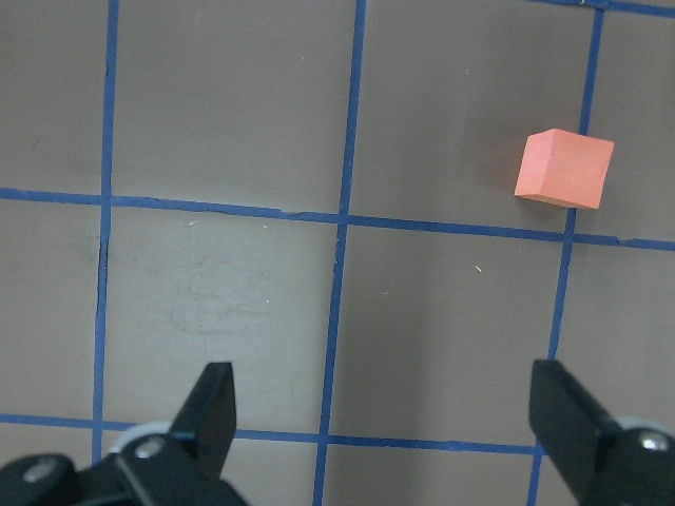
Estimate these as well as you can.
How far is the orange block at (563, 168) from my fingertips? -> 36.8 cm
